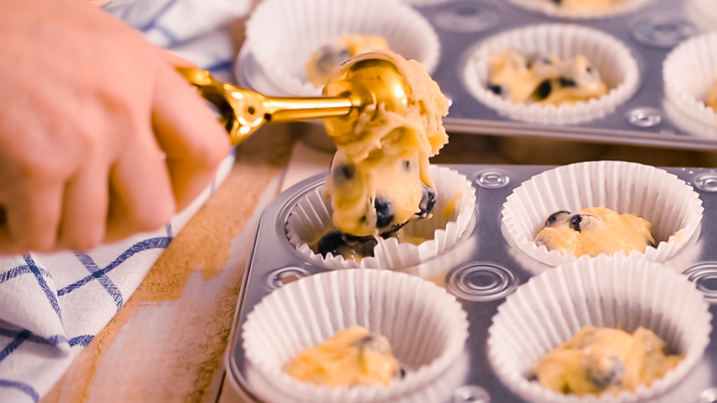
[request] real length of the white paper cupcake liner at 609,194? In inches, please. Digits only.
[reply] 2.9
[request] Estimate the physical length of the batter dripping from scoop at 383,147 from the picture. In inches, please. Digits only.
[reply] 2.5
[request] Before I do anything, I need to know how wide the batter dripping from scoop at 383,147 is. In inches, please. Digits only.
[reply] 1.5
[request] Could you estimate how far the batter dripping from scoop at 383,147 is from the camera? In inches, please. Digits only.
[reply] 18.3
